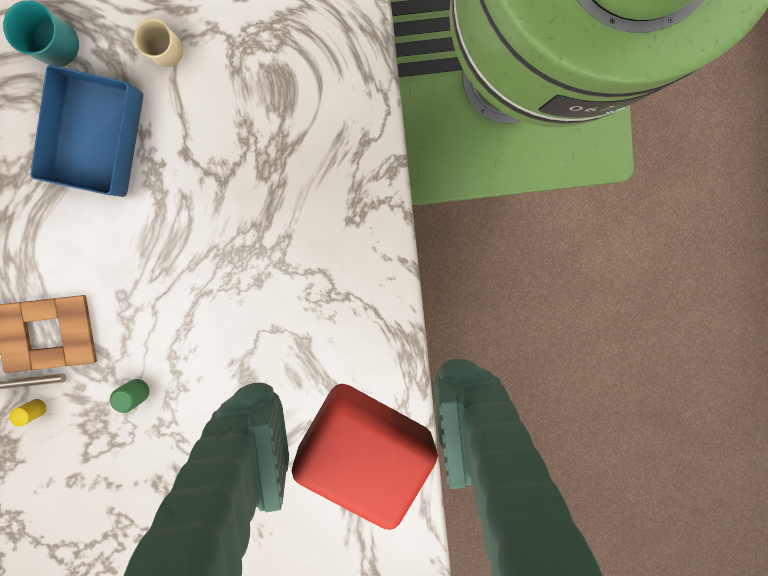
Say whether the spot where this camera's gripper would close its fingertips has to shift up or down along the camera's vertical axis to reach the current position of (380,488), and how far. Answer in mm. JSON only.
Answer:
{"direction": "down", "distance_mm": 23}

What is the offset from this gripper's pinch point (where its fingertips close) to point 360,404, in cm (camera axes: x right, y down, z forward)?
(0.0, -1.0, -1.0)

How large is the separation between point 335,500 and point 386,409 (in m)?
0.041

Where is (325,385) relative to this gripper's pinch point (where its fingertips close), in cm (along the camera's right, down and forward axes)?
(-9.5, 11.7, 74.2)

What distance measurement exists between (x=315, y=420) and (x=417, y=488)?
4.9 cm

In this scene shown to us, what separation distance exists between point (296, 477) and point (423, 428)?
0.185 ft

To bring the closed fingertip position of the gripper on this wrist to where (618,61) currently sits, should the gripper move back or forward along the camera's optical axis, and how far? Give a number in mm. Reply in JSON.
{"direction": "forward", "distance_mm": 366}

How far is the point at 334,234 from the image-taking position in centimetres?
94.2

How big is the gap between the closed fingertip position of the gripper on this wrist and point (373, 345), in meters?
0.737

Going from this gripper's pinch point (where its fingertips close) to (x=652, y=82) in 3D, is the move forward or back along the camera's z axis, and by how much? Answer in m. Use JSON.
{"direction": "forward", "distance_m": 0.374}

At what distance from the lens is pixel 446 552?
100.7 cm

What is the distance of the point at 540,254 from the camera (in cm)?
173.0

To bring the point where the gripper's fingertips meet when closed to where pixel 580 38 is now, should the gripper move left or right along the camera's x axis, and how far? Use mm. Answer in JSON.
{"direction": "right", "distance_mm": 222}

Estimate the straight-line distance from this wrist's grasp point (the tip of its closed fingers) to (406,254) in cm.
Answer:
73.0

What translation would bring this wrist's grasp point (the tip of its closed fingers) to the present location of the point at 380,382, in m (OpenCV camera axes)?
(0.003, 0.112, 0.743)

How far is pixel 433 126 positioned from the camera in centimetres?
118.3

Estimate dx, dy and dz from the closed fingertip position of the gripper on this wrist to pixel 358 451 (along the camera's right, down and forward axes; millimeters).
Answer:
(-1, 8, -15)

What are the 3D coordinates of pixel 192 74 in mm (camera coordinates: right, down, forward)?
(-320, -357, 913)

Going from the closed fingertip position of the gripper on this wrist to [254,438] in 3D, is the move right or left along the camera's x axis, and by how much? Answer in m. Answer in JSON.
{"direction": "left", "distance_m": 0.036}

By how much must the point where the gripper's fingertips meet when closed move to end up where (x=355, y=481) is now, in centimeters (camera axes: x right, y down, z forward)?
(-0.2, 2.0, -1.3)
